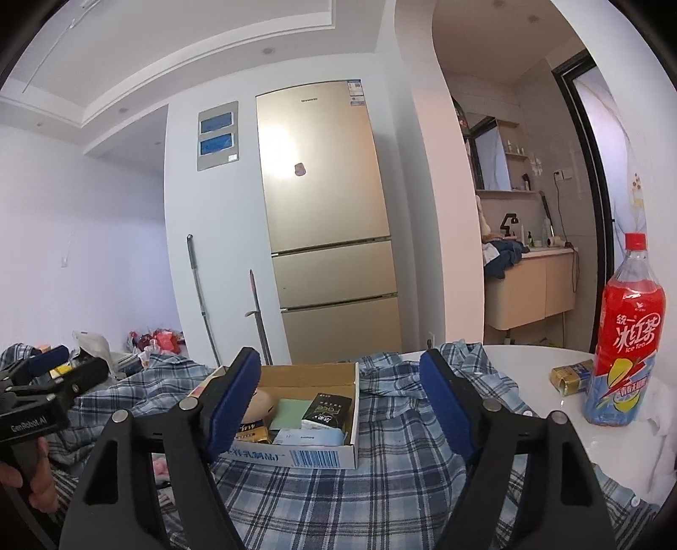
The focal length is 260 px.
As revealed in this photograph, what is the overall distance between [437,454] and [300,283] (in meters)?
0.96

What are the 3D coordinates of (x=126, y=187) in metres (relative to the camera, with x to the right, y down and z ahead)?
(-2.666, -1.205, 2.309)

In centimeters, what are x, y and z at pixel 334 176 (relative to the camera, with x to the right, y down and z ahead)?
(-1.3, -46.2, 106.4)

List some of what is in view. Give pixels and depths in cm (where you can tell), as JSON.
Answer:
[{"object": "small gold packet", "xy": [571, 376]}, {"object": "gold fridge", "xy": [326, 220], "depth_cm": 108.9}, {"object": "red iced-tea bottle", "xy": [626, 338]}]

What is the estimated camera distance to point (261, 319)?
134.4 centimetres

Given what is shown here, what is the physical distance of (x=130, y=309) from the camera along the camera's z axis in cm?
238.8

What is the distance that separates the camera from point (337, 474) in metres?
0.21

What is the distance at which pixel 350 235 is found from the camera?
1098mm

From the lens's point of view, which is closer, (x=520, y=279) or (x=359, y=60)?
(x=520, y=279)

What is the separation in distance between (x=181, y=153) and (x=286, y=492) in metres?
2.10

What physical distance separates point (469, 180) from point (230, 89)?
1.79m

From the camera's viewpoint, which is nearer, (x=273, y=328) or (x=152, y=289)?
(x=273, y=328)

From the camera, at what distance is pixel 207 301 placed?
5.460ft

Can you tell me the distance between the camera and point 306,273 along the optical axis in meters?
1.12

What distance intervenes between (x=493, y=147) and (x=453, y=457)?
2.12m

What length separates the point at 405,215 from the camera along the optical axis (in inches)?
63.53

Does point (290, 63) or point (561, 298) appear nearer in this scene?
point (561, 298)

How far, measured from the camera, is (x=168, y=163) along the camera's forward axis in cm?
152.4
